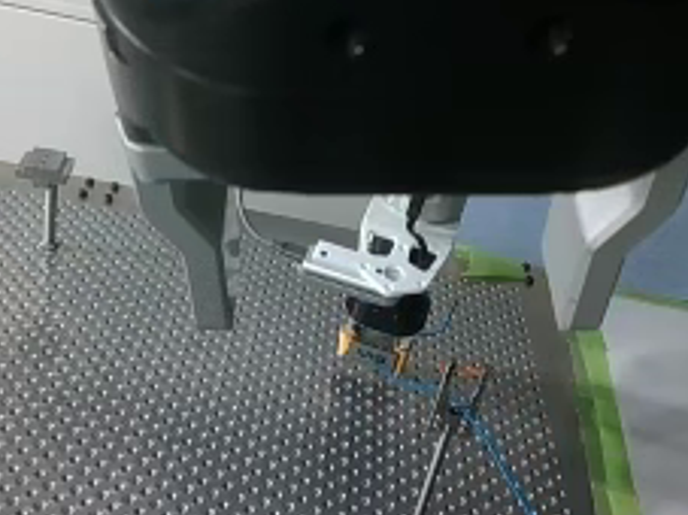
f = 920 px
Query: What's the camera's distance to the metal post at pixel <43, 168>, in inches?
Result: 33.8 inches.
